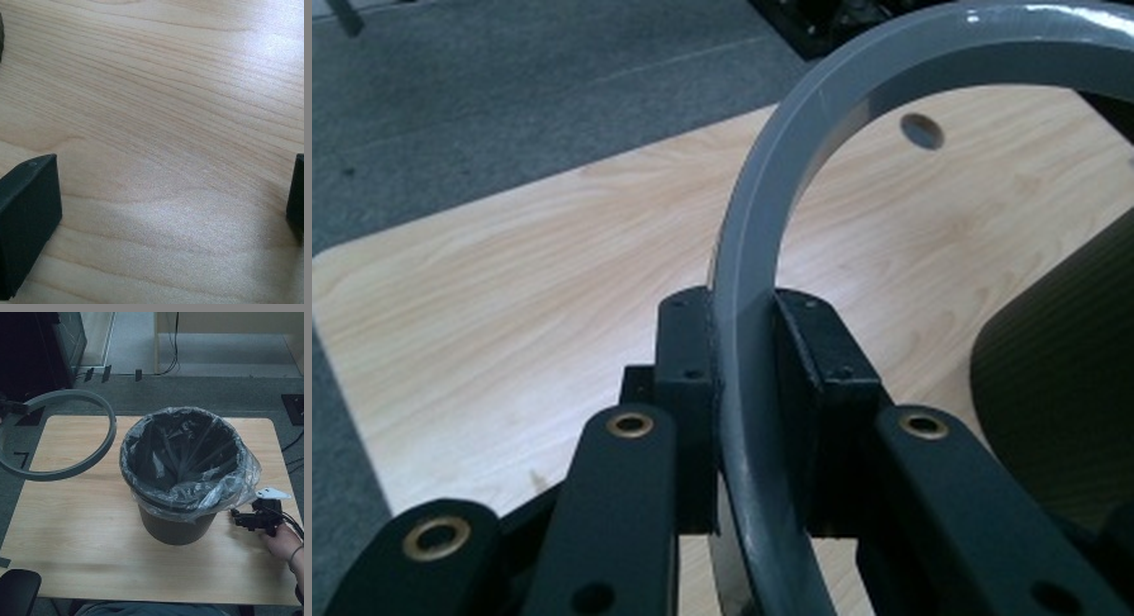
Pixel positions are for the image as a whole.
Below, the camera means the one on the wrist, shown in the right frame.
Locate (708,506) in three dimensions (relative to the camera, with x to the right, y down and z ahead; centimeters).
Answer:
(-0.2, 2.8, 8.1)

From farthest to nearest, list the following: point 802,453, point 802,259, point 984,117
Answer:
point 984,117
point 802,259
point 802,453

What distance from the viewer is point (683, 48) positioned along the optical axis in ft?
5.021

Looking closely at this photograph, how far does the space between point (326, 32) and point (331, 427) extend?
949mm

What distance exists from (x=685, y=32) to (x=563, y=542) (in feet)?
5.600

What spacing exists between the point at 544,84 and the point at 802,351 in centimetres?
144.3

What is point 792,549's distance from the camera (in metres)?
0.082

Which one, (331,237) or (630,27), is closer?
(331,237)

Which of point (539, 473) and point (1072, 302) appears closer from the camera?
point (539, 473)

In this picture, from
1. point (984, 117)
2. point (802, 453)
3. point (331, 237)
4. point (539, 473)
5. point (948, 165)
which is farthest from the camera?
point (331, 237)

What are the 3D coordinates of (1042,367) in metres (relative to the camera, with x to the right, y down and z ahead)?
(0.210, 0.040, 0.385)

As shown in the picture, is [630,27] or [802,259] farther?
[630,27]

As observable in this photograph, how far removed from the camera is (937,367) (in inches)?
17.63

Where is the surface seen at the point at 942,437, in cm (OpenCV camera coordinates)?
(2.7, 1.6, 7.0)

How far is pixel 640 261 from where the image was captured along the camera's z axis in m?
0.421

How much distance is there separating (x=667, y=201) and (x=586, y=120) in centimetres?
98.1

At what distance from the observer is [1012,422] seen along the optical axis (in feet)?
1.333

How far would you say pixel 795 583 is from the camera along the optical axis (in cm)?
8.0

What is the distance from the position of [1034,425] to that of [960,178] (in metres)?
0.267

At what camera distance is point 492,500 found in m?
0.320

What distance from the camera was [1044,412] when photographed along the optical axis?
0.382 meters

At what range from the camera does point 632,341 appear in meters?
0.389

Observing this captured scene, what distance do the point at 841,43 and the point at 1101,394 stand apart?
5.143 feet
